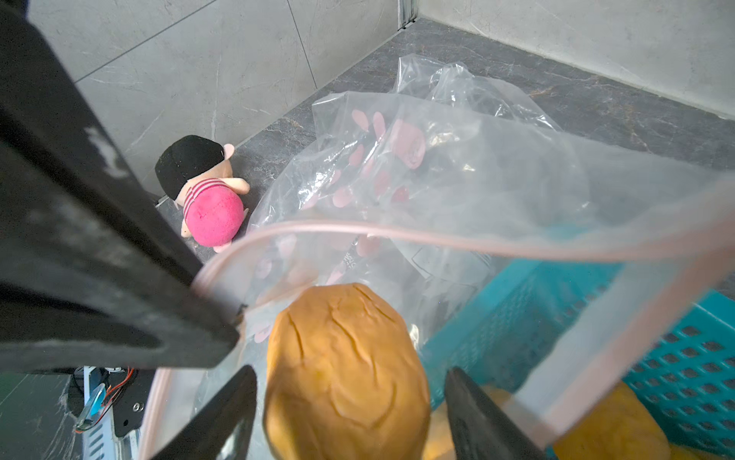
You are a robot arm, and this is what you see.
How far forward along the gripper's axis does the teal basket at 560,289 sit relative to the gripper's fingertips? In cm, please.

Roughly 11.2 cm.

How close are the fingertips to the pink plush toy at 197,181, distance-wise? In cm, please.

Roughly 40.1 cm.

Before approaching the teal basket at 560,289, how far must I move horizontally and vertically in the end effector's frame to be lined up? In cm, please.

17.3 cm right and 5.1 cm down.

